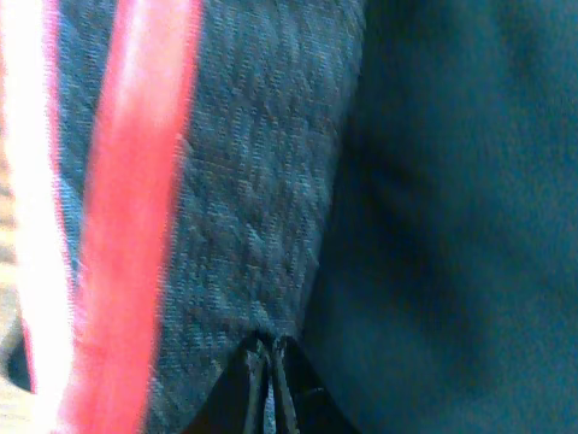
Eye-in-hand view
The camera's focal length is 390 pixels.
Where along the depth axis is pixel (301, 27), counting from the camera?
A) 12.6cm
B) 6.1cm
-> A
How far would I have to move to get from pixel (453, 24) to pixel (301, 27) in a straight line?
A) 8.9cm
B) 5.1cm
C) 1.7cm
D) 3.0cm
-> B
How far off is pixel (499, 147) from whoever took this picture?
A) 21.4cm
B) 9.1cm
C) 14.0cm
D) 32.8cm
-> C
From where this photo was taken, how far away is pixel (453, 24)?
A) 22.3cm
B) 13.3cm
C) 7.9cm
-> B
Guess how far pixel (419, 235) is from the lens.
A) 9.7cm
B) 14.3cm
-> B
